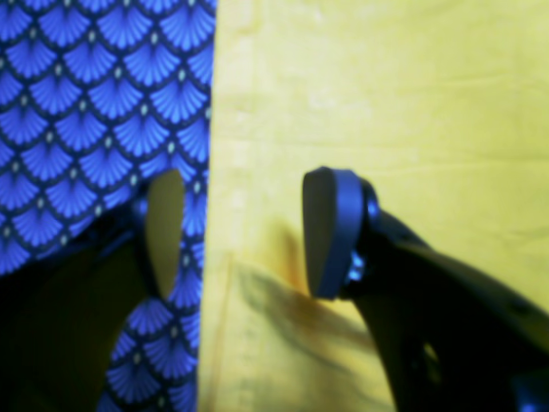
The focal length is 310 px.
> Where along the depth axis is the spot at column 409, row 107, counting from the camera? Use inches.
Roughly 6.0 in.
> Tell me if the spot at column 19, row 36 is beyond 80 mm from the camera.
Yes.
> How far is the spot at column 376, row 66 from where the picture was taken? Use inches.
Maybe 6.1 in.
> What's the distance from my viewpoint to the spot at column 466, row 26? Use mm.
The depth is 152 mm.
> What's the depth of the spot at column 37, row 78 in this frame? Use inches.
About 7.0 in from the camera.
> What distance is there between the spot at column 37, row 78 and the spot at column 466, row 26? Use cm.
My estimate is 23.5 cm.
